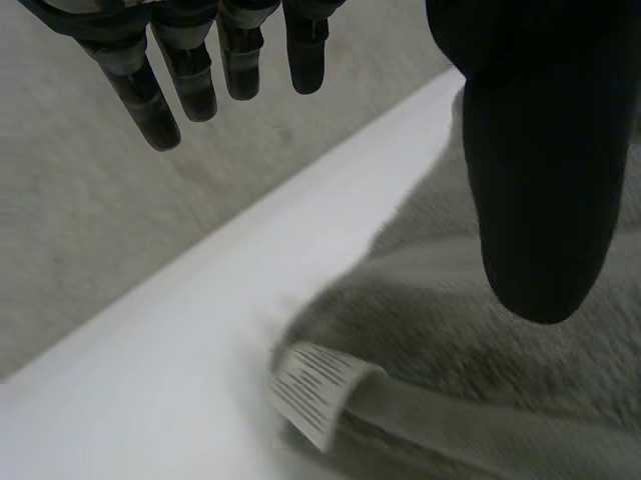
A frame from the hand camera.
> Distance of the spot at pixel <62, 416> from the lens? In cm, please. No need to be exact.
42 cm
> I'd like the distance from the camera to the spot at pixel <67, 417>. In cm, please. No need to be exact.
42 cm
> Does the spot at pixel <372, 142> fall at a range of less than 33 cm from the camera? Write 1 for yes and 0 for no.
0
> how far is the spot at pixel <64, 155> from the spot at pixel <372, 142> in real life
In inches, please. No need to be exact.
19 in
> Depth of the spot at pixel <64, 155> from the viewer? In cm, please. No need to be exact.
56 cm
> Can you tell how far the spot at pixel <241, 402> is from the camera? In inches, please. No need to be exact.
14 in
